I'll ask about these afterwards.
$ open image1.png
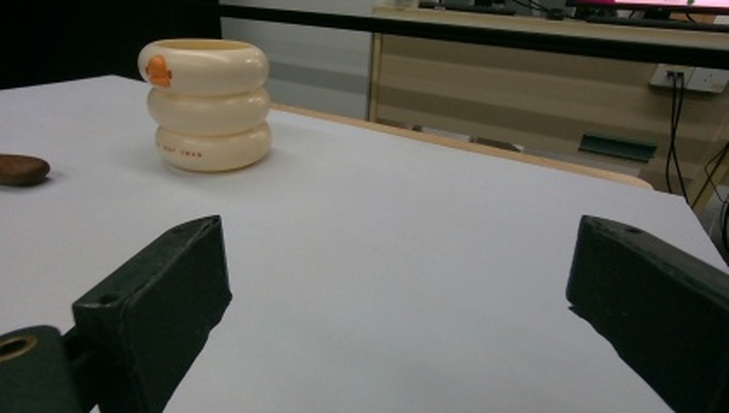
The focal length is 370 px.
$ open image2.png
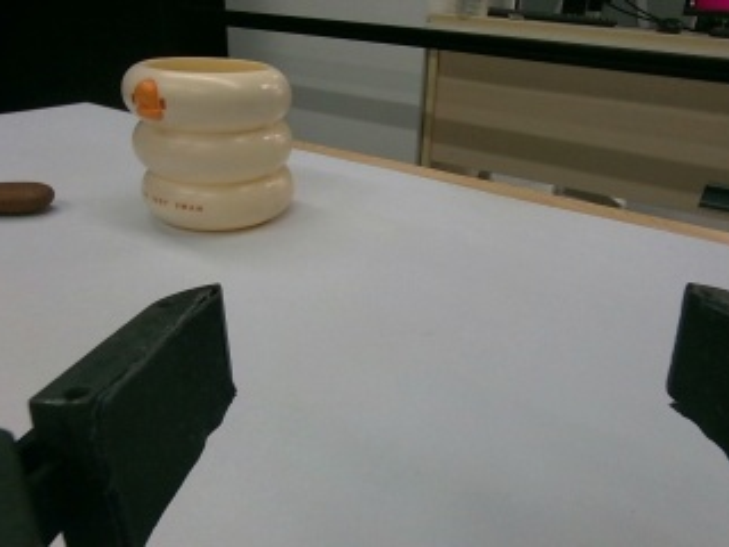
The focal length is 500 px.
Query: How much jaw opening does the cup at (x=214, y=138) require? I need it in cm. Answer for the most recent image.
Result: It's about 9.8 cm across.
